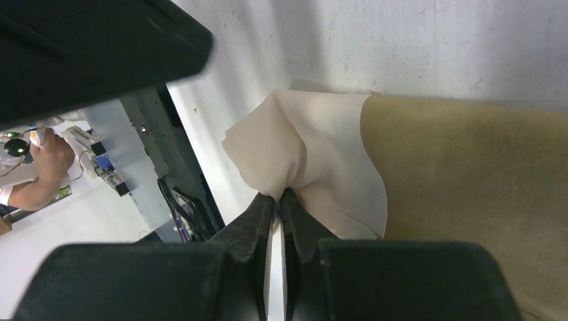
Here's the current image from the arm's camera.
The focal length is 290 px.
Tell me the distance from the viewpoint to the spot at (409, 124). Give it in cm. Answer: 9.0 centimetres
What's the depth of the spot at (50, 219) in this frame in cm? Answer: 185.1 centimetres
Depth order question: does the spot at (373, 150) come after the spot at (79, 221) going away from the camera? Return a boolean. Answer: False
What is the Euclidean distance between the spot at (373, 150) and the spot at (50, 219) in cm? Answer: 235.1 centimetres
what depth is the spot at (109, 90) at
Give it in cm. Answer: 6.3 centimetres
